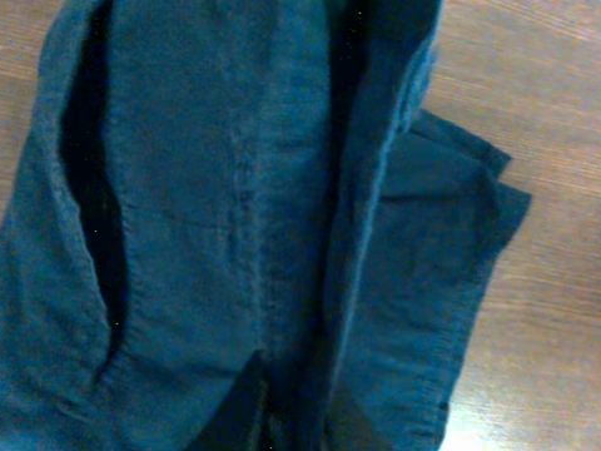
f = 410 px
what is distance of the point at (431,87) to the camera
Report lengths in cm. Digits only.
28.2
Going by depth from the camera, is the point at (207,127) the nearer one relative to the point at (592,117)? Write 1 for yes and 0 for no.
1
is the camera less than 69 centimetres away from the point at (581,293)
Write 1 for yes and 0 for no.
1
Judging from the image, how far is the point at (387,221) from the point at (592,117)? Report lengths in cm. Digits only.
18.4
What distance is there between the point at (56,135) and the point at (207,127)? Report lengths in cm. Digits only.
8.5
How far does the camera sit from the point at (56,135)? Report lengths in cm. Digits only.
23.0
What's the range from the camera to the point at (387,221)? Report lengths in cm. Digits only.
27.8
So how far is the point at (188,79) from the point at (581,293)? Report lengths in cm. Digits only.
31.9
